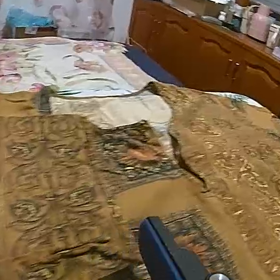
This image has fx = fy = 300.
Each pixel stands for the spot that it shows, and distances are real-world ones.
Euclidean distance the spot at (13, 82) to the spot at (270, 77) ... 126.6 centimetres.
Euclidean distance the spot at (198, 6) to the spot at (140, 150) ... 176.9 centimetres.
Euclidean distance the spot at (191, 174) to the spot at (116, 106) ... 14.4 centimetres.
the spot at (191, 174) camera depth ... 30.7 centimetres.
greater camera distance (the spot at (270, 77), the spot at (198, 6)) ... The spot at (198, 6).
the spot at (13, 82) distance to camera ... 95.7 centimetres.
